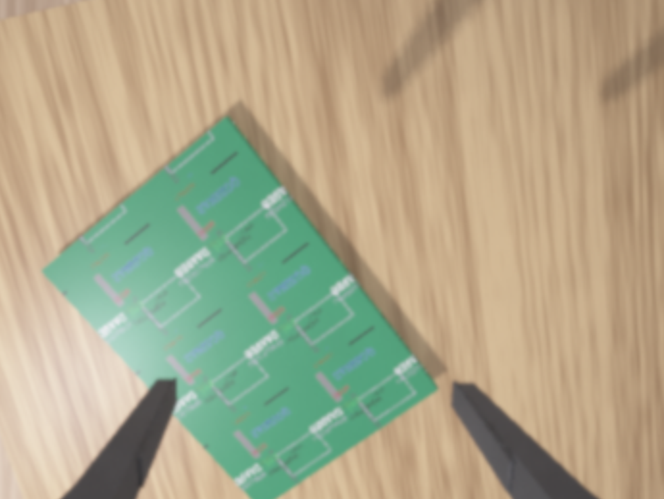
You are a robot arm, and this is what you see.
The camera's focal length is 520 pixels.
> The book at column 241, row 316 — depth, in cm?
roughly 26.2 centimetres
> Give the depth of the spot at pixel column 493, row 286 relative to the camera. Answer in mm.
roughly 284 millimetres
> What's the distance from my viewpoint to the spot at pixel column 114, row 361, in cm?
roughly 27.3 centimetres
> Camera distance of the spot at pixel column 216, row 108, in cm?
roughly 25.1 centimetres
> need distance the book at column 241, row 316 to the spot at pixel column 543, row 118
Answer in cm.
roughly 17.7 centimetres
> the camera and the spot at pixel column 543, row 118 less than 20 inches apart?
yes
